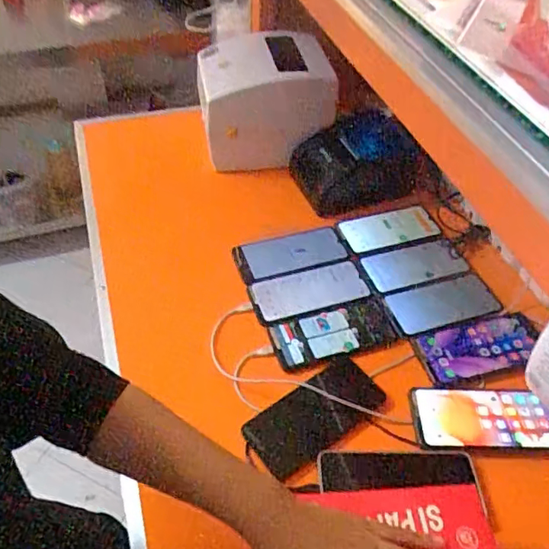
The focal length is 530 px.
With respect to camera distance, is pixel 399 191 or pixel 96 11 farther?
pixel 96 11

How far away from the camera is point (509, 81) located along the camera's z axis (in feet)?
1.408

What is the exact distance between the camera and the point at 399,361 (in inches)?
26.32

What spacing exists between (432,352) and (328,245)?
22.7cm

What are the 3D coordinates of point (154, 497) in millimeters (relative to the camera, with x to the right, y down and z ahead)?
(-120, 224, 529)

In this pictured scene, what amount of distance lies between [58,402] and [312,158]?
595mm

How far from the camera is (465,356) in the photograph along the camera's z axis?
2.207ft

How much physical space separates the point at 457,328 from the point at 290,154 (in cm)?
41.1

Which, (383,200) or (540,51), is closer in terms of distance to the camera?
(540,51)

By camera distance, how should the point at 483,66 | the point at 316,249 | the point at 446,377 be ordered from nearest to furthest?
the point at 483,66 → the point at 446,377 → the point at 316,249

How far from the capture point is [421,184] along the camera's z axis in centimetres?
86.7

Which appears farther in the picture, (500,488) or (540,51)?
(500,488)

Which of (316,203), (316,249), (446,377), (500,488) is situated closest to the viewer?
(500,488)

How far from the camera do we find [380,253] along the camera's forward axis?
0.790m

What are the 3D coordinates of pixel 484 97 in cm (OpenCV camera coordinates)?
(18.0, -15.1, 45.2)

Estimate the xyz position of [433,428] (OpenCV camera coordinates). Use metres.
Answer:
(0.183, 0.177, 0.606)

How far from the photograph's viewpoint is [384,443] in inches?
23.47

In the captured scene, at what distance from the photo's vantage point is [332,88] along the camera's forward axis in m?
0.759

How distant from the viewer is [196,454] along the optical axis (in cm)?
43.2

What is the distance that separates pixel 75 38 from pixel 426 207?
1.166 metres

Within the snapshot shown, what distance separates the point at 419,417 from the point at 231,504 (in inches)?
11.33

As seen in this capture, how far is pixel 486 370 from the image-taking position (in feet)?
2.183

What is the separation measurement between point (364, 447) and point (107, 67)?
4.711ft
